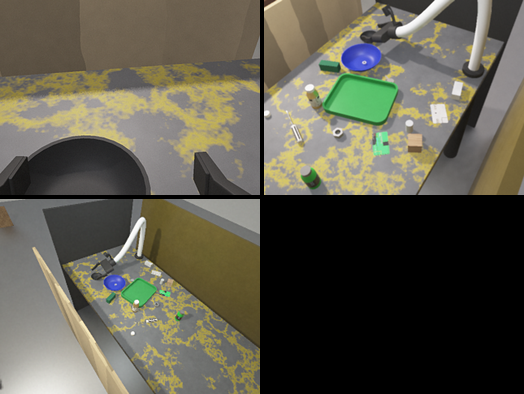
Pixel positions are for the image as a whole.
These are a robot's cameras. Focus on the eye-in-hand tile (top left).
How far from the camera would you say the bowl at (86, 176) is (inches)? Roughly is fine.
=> Maybe 8 inches.
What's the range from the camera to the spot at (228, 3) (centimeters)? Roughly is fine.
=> About 44 centimeters.
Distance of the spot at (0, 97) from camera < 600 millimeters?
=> Yep
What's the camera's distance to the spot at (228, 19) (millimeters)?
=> The camera is 457 millimeters from the spot at (228, 19).
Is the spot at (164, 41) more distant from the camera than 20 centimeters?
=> Yep
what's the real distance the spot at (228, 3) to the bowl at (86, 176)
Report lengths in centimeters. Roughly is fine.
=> Somewhere around 38 centimeters.
